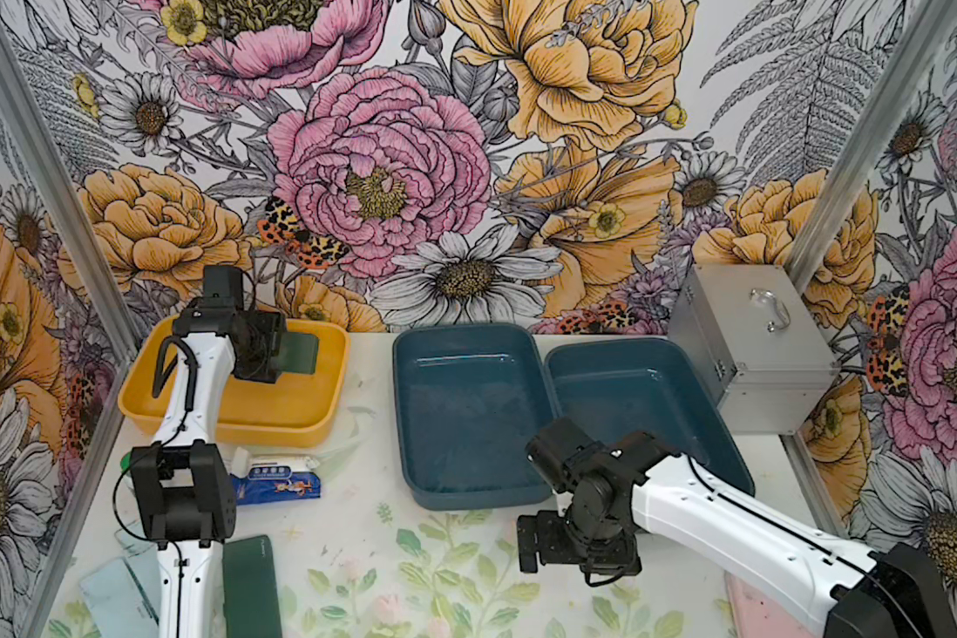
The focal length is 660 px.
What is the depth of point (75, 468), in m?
1.090
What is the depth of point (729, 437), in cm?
101.1
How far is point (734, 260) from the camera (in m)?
1.151
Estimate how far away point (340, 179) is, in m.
1.026
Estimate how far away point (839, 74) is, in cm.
91.0
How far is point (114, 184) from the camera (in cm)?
102.9
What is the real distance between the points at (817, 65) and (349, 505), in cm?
90.6
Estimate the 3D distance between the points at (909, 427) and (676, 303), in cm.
42.4
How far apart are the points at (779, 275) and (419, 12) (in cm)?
73.7
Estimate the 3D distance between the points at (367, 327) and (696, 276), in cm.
59.3
